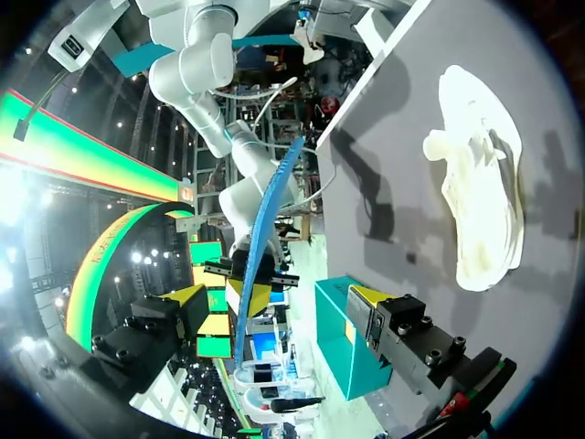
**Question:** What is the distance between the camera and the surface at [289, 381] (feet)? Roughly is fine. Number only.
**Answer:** 14

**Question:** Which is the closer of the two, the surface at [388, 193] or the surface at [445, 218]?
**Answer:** surface at [445, 218]

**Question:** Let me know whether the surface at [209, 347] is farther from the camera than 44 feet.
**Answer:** no

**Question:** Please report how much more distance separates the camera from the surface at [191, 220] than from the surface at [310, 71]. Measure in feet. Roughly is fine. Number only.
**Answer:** 13

